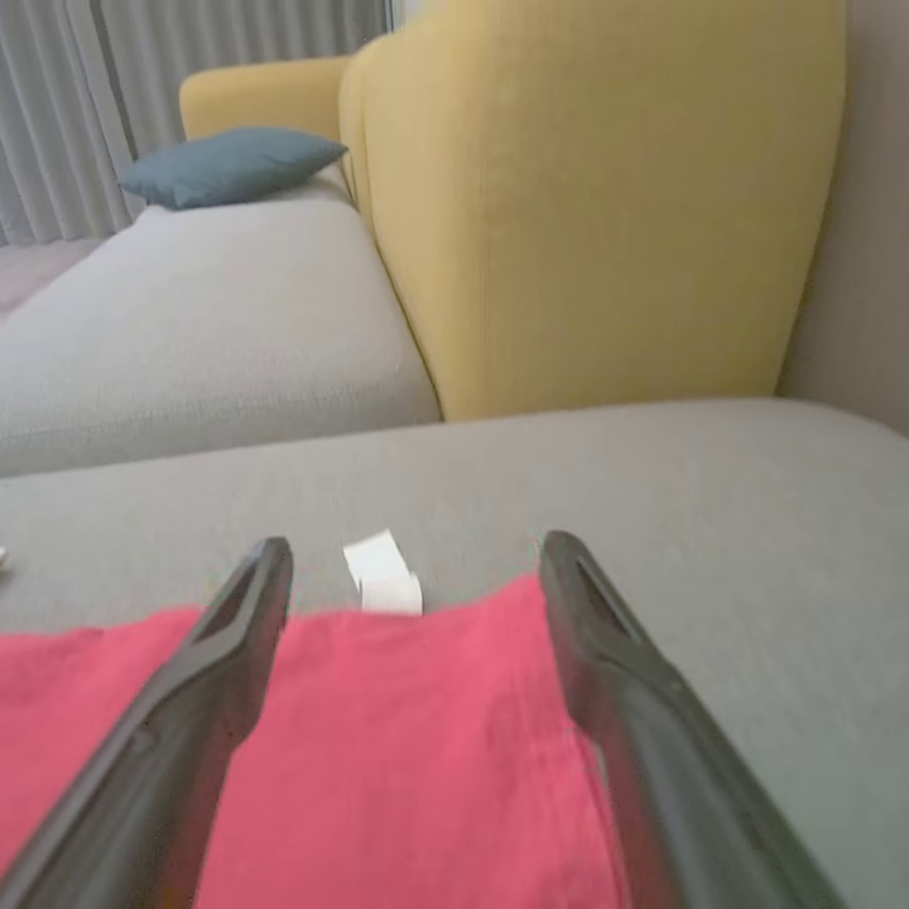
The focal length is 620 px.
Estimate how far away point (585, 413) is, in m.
0.46
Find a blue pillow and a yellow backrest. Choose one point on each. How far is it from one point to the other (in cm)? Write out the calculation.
Blue pillow: pixel (230, 168), depth ≈ 149.0 cm
Yellow backrest: pixel (594, 140), depth ≈ 43.6 cm
Offset across the image ≈ 78.9 cm
Depth offset = 149.0 − 43.6 = 105.4 cm
Total distance = √(offset across the image² + depth offset²) = √(78.9² + 105.4²) = 131.7 cm
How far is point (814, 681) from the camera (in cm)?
22.8
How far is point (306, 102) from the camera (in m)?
2.43
